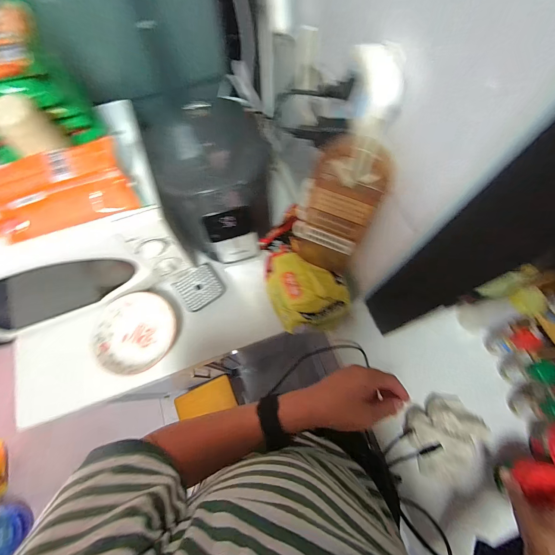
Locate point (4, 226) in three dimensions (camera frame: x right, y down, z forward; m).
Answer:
(-0.435, -0.081, 0.438)

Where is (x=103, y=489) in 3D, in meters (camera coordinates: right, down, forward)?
(-0.128, 0.156, 0.201)

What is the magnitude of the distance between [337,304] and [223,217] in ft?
0.921

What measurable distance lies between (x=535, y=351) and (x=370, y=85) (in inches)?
25.86

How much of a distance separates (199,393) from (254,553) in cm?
105.8

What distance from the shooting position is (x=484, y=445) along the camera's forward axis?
56.2 centimetres

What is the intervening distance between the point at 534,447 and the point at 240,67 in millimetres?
965

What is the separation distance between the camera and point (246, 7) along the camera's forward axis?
0.488m

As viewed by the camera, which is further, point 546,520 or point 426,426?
point 426,426

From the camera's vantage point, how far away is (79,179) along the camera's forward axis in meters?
0.445

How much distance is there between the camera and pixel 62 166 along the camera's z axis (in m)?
0.436

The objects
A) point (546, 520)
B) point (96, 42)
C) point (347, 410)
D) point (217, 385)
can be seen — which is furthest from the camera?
point (217, 385)

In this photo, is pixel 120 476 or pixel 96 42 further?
pixel 96 42

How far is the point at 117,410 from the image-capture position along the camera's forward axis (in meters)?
1.192

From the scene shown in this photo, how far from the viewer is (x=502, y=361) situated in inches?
23.83

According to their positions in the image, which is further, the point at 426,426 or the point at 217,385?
the point at 217,385

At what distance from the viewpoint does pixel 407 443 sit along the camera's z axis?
1.801 feet

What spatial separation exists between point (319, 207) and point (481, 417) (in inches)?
23.43

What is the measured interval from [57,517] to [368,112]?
0.431m

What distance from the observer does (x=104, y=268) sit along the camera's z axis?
0.676m

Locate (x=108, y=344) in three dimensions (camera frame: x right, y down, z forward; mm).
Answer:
(-383, 152, 621)

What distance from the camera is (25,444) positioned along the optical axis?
1.430 metres

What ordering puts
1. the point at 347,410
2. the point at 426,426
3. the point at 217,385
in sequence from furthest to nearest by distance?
1. the point at 217,385
2. the point at 426,426
3. the point at 347,410
